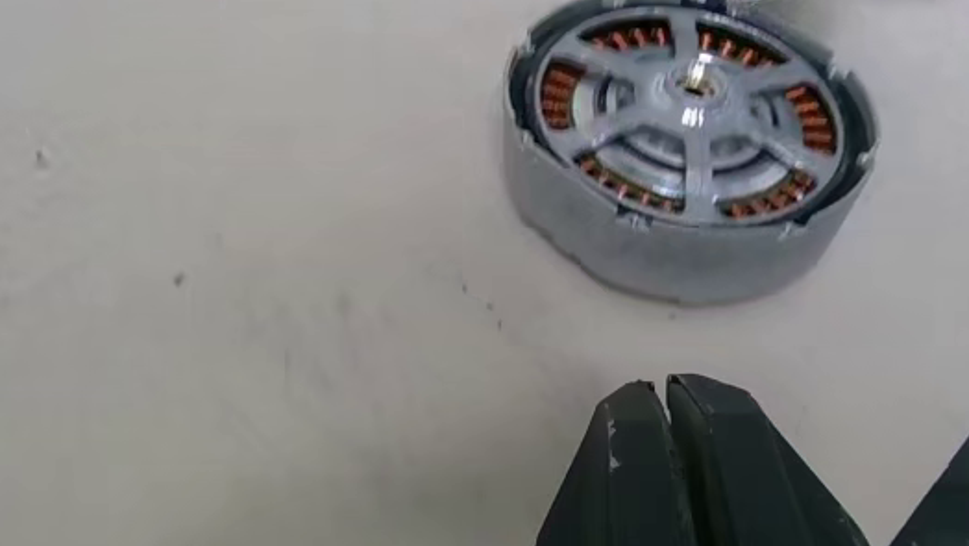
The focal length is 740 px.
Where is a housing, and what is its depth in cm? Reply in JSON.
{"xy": [685, 241], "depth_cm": 15.1}
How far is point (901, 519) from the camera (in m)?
0.143
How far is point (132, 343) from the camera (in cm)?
14.3
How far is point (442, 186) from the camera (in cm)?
17.5
